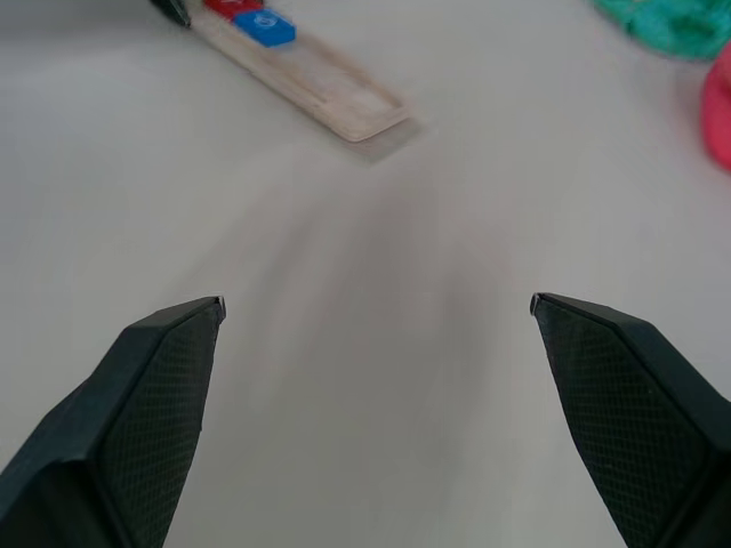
the surface at (282, 29) distance from lens (centimeters)	32.0
the surface at (707, 499) distance from lens (centimeters)	5.7
the surface at (282, 250) distance from lens (centimeters)	21.2
the surface at (275, 233) distance from lens (centimeters)	21.9
the surface at (647, 411) distance from lens (centimeters)	6.5
the surface at (159, 381) distance from lens (centimeters)	6.9
